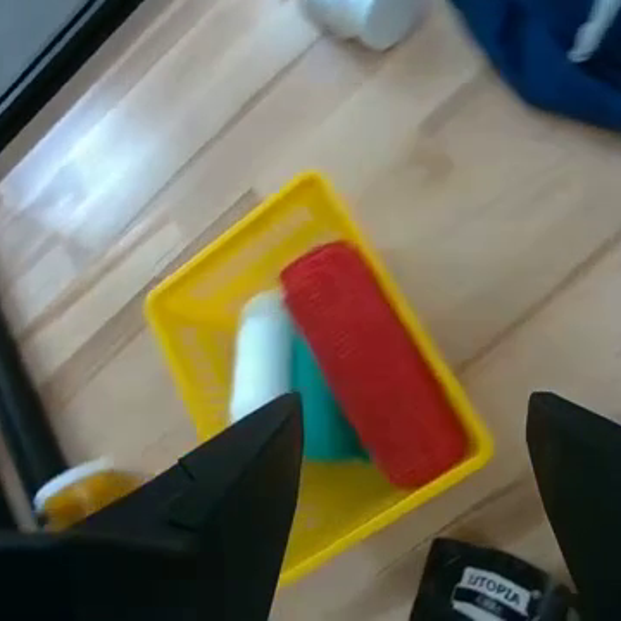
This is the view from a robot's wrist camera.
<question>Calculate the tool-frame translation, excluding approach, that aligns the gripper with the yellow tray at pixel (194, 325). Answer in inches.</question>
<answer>4.1 in left; 2.0 in down</answer>
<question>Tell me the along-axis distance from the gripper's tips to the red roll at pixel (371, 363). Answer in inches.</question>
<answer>About 4.2 in</answer>
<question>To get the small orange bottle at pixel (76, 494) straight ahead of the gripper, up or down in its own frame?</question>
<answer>Down</answer>
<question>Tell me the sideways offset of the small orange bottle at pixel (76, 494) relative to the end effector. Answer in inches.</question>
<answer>6.6 in left</answer>
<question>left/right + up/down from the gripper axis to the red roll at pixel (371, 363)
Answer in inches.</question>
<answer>0.3 in left; 1.5 in down</answer>
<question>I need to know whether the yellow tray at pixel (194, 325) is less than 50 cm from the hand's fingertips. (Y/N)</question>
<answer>Y</answer>
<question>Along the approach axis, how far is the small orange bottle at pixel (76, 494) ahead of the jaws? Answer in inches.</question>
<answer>About 6.0 in</answer>
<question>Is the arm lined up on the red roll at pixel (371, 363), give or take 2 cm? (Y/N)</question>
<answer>N</answer>
